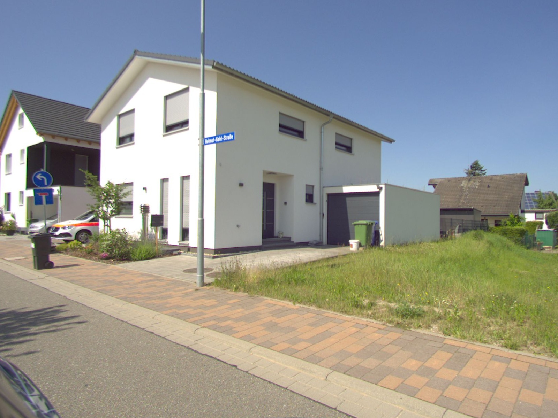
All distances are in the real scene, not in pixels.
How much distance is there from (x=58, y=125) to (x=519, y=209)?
1951 inches

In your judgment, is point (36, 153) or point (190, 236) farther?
point (36, 153)

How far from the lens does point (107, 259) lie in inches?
437

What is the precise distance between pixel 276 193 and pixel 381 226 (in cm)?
440

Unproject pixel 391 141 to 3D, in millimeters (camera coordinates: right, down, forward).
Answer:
(6417, -3757, 19589)

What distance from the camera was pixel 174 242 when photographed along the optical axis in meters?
12.5

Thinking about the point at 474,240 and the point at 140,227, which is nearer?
the point at 140,227

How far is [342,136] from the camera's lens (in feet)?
55.7

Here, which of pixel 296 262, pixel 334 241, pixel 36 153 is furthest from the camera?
pixel 36 153

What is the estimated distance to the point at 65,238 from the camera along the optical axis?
1649 centimetres

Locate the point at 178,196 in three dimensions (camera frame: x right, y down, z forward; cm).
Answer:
(-349, -42, 1239)

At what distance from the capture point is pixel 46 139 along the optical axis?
2282 centimetres

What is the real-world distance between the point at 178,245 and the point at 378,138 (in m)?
12.7

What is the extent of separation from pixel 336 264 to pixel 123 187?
10630 mm

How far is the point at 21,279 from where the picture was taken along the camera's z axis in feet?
27.2

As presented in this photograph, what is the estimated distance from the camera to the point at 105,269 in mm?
9322

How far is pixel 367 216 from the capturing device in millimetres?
14042

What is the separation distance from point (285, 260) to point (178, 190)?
4.79 m

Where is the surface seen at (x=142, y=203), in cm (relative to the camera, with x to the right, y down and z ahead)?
(-538, -23, 1408)

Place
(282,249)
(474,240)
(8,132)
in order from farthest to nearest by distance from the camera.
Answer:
1. (8,132)
2. (474,240)
3. (282,249)

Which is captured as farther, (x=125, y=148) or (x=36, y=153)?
(x=36, y=153)

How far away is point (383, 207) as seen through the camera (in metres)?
13.4

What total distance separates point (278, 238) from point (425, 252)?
563 centimetres
